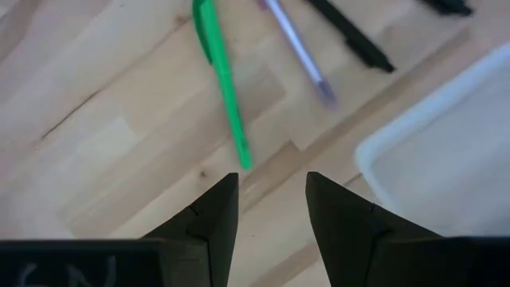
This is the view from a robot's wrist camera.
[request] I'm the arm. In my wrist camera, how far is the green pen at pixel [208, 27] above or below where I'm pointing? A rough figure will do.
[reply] Up: 0.07 meters
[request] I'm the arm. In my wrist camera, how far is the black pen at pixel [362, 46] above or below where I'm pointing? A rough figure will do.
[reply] Up: 0.06 meters
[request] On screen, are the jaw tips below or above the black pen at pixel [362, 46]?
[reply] Below
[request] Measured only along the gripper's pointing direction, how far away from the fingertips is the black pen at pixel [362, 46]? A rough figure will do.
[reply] Around 0.11 meters
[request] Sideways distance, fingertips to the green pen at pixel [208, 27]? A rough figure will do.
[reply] Left: 0.04 meters
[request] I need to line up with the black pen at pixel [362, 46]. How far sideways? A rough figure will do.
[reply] Right: 0.07 meters
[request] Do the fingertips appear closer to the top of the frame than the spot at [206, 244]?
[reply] Yes
